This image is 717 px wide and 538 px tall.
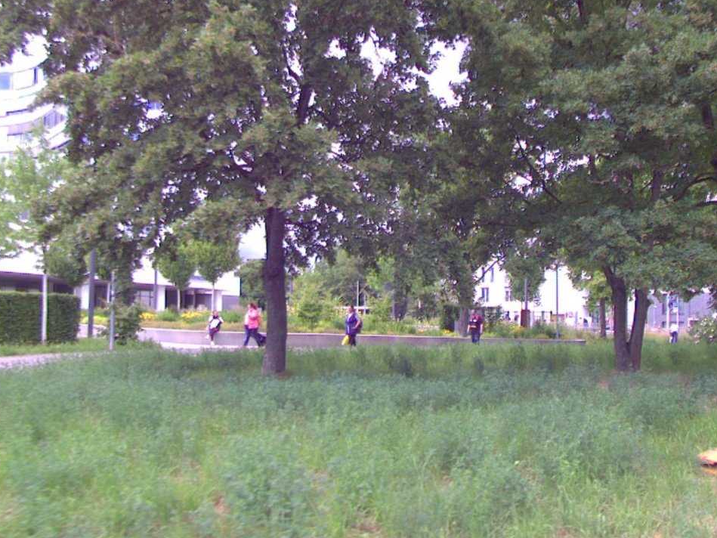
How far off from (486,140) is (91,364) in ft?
27.5

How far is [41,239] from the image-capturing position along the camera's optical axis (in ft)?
33.8

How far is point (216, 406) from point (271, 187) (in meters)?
2.63

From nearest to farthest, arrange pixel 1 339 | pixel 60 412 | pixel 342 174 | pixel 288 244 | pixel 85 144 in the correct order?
1. pixel 60 412
2. pixel 342 174
3. pixel 85 144
4. pixel 288 244
5. pixel 1 339

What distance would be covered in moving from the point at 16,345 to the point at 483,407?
50.4ft

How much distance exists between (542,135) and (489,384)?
4.80 meters

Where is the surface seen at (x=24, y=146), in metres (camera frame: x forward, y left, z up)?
(22.17, 9.91, 3.49)

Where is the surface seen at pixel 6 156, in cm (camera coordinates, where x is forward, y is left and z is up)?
(2688, 1268, 389)

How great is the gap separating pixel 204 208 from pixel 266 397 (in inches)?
89.6

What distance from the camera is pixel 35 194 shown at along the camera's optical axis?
9.81 meters

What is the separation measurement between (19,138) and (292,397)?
17421 millimetres

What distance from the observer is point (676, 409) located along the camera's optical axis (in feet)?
28.9

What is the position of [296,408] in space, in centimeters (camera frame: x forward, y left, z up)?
(850, 71, -153)

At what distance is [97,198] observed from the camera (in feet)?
32.8

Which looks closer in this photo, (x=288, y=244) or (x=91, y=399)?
(x=91, y=399)

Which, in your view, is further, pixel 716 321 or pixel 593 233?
pixel 716 321

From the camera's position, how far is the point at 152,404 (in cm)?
788

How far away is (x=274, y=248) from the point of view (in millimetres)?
12894

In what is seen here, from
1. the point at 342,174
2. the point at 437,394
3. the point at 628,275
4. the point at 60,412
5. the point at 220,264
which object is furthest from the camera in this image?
the point at 220,264

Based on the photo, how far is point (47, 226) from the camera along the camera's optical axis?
1024cm

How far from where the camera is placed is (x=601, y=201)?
12.0m

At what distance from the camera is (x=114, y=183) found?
10.6m

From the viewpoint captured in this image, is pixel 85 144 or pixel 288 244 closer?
pixel 85 144
